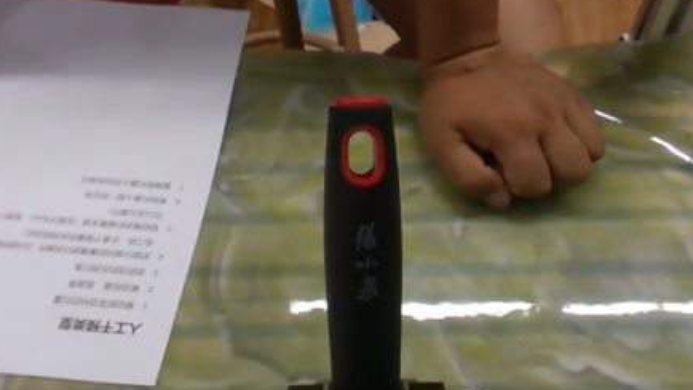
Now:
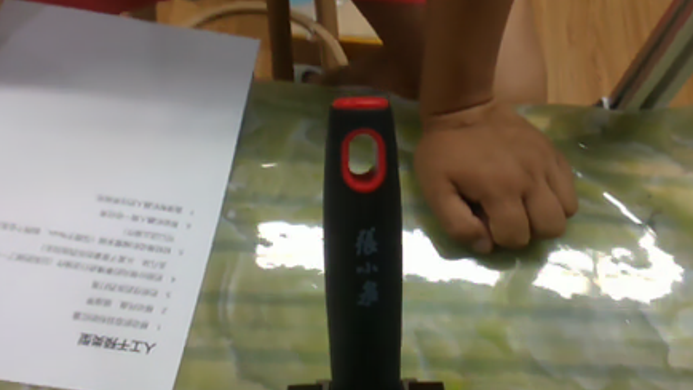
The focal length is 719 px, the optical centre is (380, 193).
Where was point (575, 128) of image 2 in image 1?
[596, 71]
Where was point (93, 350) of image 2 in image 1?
[74, 334]
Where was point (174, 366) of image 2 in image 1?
[162, 347]
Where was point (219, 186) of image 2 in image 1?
[210, 159]
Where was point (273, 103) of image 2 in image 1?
[266, 72]
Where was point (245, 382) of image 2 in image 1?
[240, 360]
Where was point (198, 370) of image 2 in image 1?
[188, 349]
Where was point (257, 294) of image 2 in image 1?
[253, 267]
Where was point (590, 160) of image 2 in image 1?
[617, 104]
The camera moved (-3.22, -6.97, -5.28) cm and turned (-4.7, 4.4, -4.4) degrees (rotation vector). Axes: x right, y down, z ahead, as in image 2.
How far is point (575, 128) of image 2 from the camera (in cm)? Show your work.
In image 1: (596, 71)
Lens distortion: small
Without the rotation = (596, 71) rotated by (4.7, -4.4, 4.4) degrees = (551, 27)
Parallax in y = 27 - 128 = -101 px
Pixels from centre = 27 - 193 = -166 px
Depth = (focal length * move down - pixels from centre * move ahead) / parallax = (719 * (-6.97) - (-166) * (-5.28)) / (-101) = (-5011.43 - 876.48) / (-101) = -5887.91 / (-101) = 58.3 cm
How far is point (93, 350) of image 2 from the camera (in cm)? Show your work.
In image 1: (74, 334)
Lens distortion: small
Without the rotation = (74, 334) rotated by (4.7, -4.4, 4.4) degrees = (2, 251)
Parallax in y = 251 - 350 = -99 px
Pixels from centre = 251 - 193 = 58 px
Depth = (focal length * move down - pixels from centre * move ahead) / parallax = (719 * (-6.97) - 58 * (-5.28)) / (-99) = (-5011.43 - (-306.24)) / (-99) = -4705.19 / (-99) = 47.5 cm
